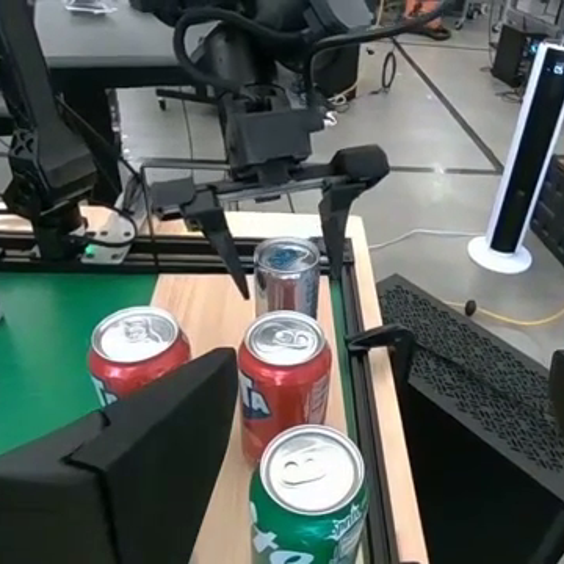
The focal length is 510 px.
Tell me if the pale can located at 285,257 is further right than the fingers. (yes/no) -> no
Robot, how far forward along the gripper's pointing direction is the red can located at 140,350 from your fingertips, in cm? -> Roughly 19.0 centimeters ahead of the tips.
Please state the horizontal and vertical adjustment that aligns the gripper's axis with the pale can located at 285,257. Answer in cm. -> To line the gripper up with the pale can located at 285,257 in its own frame, it should move 6.1 centimeters left and 6.6 centimeters down.
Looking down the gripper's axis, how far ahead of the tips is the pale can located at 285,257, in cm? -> Around 28.5 centimeters forward.
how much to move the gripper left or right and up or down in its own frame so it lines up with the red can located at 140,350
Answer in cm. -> Aligning the claw with the red can located at 140,350 in the gripper frame takes 14.5 centimeters left and 9.8 centimeters down.
